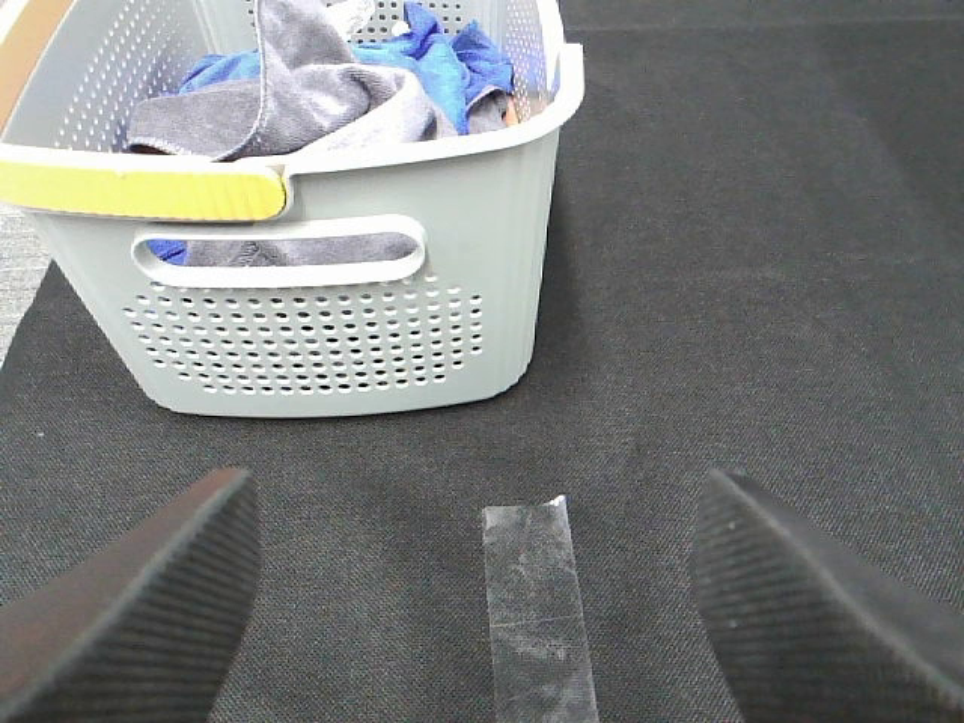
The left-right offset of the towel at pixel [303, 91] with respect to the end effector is 9.7 centimeters to the left.
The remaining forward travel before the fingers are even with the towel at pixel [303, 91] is 35.3 centimeters.
